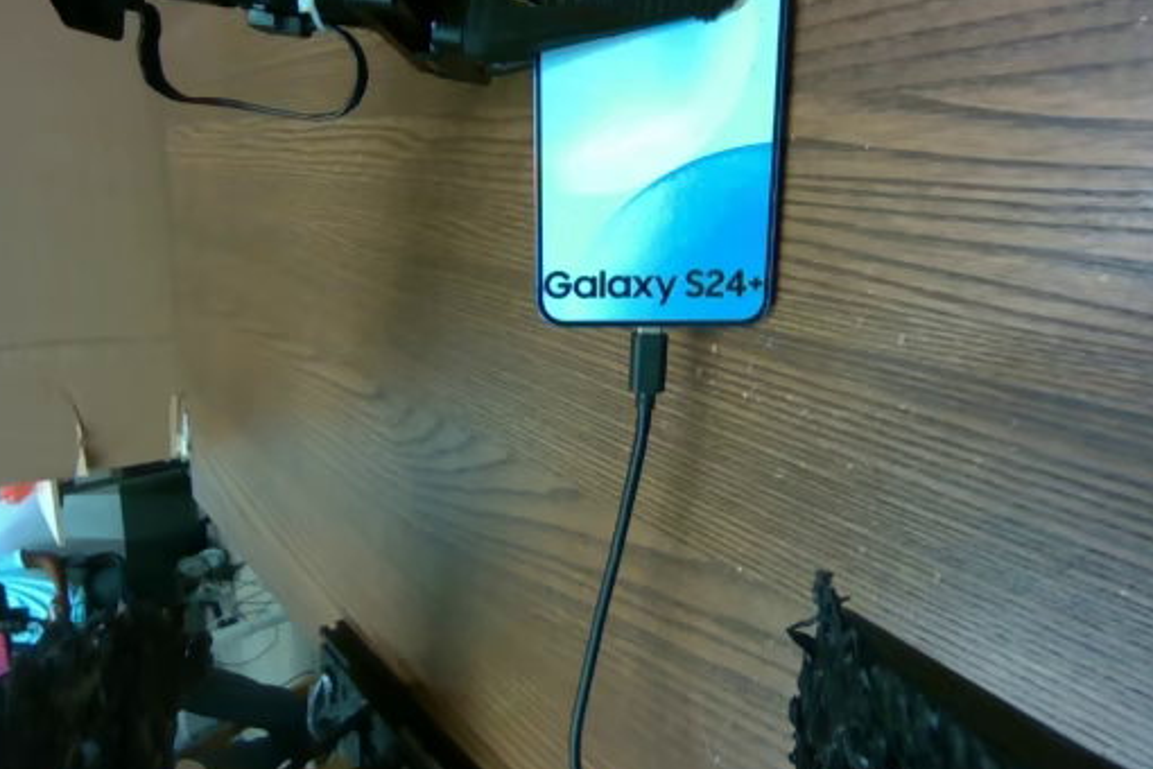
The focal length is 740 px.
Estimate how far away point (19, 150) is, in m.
0.704
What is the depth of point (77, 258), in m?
0.749
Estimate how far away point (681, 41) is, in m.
0.235
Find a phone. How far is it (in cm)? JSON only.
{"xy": [665, 96], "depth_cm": 24.1}
